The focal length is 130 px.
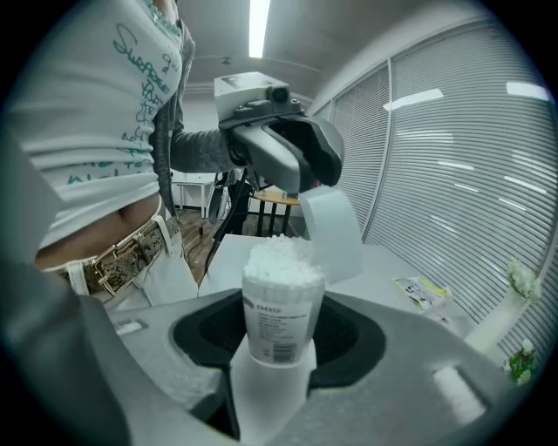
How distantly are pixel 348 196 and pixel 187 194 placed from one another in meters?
3.502

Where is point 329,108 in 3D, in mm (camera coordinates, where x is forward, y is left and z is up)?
(1602, -764, 1808)

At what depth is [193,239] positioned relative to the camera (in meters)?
1.831

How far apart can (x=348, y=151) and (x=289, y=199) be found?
1.030 meters

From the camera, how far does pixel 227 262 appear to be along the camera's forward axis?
42.7 centimetres

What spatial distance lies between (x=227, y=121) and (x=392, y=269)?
2.711 ft

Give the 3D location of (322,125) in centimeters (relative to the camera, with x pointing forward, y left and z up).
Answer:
(10.6, -4.0, 9.5)

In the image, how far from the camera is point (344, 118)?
4.161 ft

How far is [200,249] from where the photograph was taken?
163.7cm

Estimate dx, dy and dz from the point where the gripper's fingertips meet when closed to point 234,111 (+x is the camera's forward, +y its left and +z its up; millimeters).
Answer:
(6, 42, 173)

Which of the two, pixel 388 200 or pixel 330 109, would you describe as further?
pixel 330 109

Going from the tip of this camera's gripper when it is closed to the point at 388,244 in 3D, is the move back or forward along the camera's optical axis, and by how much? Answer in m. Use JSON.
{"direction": "forward", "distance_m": 0.687}

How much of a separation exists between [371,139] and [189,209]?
3.788 m

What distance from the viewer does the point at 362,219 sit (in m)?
1.058

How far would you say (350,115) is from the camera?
1.161 meters

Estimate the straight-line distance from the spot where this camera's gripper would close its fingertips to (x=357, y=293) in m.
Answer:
0.407

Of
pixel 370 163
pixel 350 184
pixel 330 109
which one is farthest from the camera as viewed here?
pixel 330 109

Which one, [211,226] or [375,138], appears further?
[211,226]

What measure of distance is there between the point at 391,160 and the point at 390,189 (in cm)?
22.6

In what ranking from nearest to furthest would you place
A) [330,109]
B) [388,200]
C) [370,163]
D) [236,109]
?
[236,109] → [388,200] → [370,163] → [330,109]

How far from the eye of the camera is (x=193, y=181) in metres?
2.658

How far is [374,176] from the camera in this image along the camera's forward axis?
0.934 meters

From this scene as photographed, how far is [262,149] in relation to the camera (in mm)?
81

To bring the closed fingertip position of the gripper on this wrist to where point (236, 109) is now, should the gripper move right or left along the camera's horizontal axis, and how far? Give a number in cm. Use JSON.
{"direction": "left", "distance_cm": 4.0}

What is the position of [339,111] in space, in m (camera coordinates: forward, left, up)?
(1.364, -0.795, 1.502)

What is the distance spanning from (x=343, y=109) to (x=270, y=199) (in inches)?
61.30
